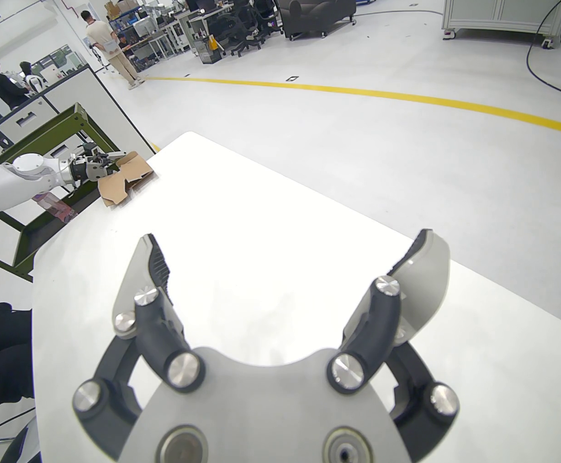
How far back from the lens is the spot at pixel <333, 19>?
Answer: About 2718 mm.
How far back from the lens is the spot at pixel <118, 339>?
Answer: About 76 mm.
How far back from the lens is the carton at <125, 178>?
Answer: About 565 mm.
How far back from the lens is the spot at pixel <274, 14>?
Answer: About 3092 mm.
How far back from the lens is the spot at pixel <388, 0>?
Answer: About 3403 mm.
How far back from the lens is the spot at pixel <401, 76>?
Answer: About 1728 mm.
